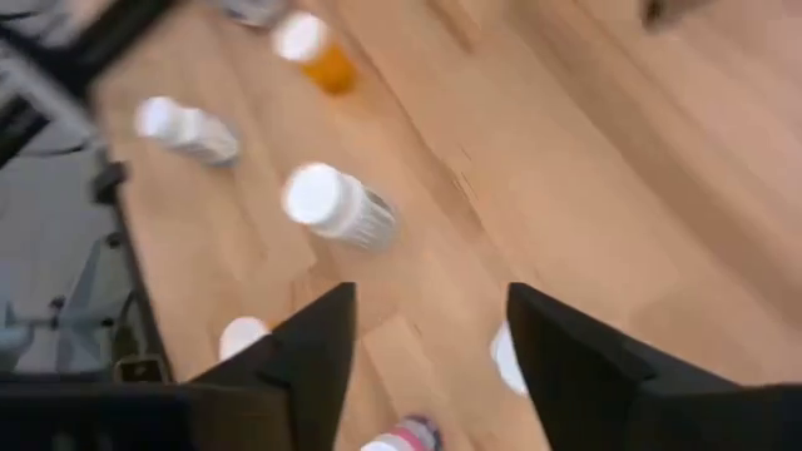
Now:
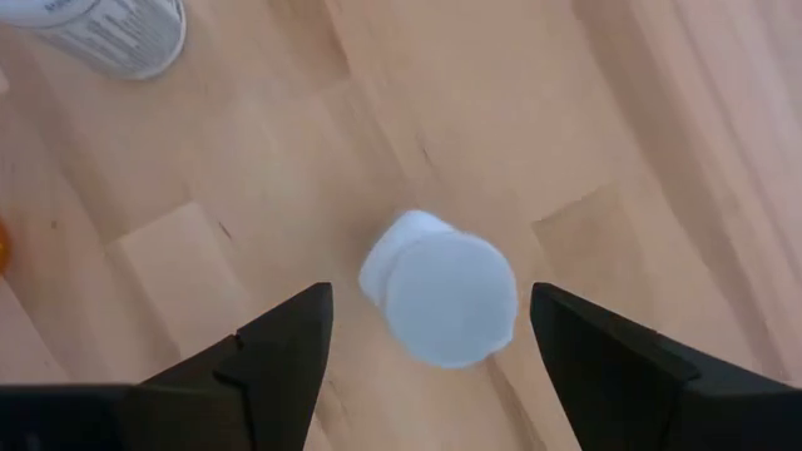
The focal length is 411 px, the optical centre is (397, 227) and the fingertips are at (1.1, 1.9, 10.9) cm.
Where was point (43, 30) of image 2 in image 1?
[340, 238]
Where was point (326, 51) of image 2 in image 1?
[468, 219]
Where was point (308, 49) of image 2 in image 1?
[461, 222]
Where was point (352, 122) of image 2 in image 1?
[490, 261]
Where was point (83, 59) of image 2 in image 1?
[351, 246]
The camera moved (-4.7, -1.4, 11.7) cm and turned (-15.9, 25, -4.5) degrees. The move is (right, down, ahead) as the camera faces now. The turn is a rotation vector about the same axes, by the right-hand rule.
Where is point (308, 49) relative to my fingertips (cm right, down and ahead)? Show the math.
In image 1: (461, 222)
Lens distortion: small
Corrected for the turn = (461, 222) rotated by (15.9, -25, 4.5) degrees = (281, 99)
Shift in y = 99 - 49 = 50 px
Pixels from centre = 99 - 227 = -128 px
Depth = (focal length * move down - pixels from centre * move ahead) / shift = (411 * (-1.4) - (-128) * 11.7) / 50 = (-575.4 - (-1497.6)) / 50 = 922.2 / 50 = 18.4 cm
Right of the camera = (x - centre x) * depth / focal length = (308 - 397) * 18.4 / 411 = -4.0 cm
Down from the camera = (y - centre y) * depth / focal length = (49 - 227) * 18.4 / 411 = -8.0 cm
Offset = (right, down, depth) - fingertips = (-4.0, -8.0, 18.4) - (1.1, 1.9, 10.9) = (-5.1, -9.9, 7.5) cm
Would the fingertips close on that exact spot? no
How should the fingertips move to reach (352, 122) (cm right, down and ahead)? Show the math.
In image 1: (490, 261)
Lens distortion: small
Corrected for the turn = (490, 261) rotated by (15.9, -25, 4.5) degrees = (308, 144)
Shift in x = 308 - 352 = -44 px
Pixels from centre = 308 - 397 = -89 px
Depth = (focal length * move right - pixels from centre * move ahead) / shift = (411 * (-4.7) - (-89) * 11.7) / (-44) = (-1931.7 - (-1041.3)) / (-44) = -890.4 / (-44) = 20.2 cm
Right of the camera = (x - centre x) * depth / focal length = (352 - 397) * 20.2 / 411 = -2.2 cm
Down from the camera = (y - centre y) * depth / focal length = (122 - 227) * 20.2 / 411 = -5.2 cm
Offset = (right, down, depth) - fingertips = (-2.2, -5.2, 20.2) - (1.1, 1.9, 10.9) = (-3.3, -7.1, 9.3) cm
Would the fingertips close on that exact spot? no
